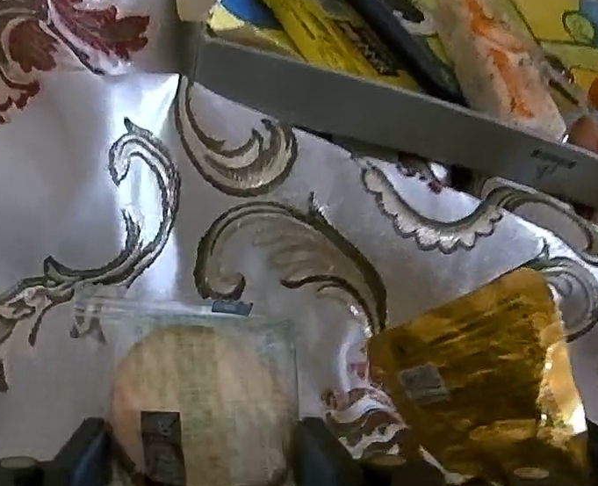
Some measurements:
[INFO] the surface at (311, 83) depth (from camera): 260 millimeters
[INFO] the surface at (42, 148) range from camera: 208 millimeters
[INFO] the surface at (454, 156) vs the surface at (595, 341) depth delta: 40 millimeters
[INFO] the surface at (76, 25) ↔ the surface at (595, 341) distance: 252 millimeters
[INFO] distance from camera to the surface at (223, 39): 252 millimeters
